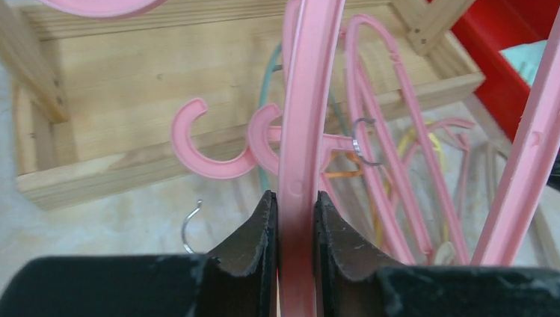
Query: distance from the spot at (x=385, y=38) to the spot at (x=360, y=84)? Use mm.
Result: about 115 mm
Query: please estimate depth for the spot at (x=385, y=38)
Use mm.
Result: about 439 mm
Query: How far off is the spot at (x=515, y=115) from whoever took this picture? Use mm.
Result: about 452 mm
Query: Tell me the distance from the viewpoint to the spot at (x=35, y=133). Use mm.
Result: about 309 mm
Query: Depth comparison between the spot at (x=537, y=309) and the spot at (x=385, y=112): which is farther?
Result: the spot at (x=385, y=112)
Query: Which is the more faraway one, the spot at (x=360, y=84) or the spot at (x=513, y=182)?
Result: the spot at (x=360, y=84)
